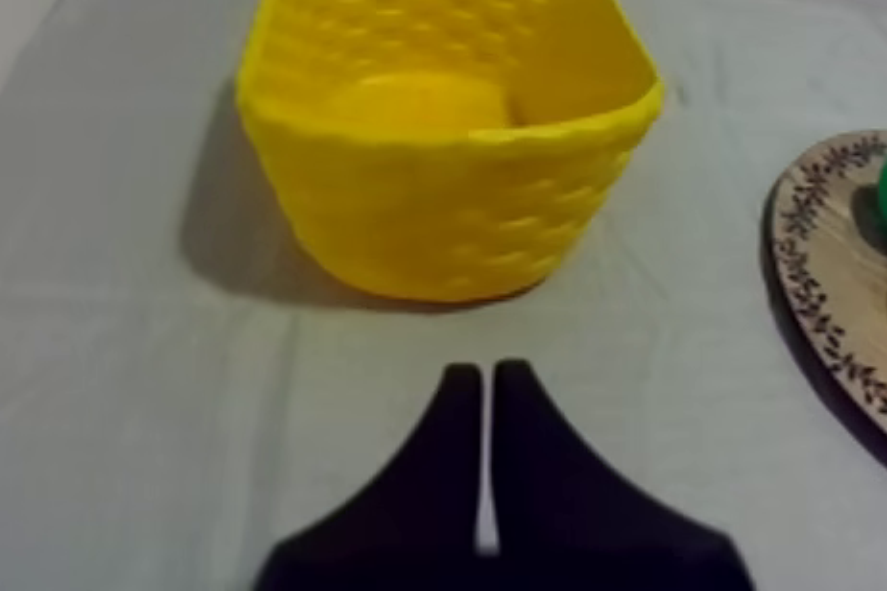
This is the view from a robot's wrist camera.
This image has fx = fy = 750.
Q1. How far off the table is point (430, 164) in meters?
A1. Its height is 0.101 metres.

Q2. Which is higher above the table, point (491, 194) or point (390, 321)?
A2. Point (491, 194) is higher.

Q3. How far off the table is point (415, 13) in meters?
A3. It's 0.049 metres up.

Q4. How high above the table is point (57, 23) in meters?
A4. It's 0.000 metres up.

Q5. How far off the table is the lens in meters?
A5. The camera is at 0.285 metres.

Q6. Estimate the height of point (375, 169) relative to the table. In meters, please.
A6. Its height is 0.096 metres.

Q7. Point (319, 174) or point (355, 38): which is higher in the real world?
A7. It's point (319, 174).

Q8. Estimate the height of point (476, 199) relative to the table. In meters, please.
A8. Its height is 0.079 metres.

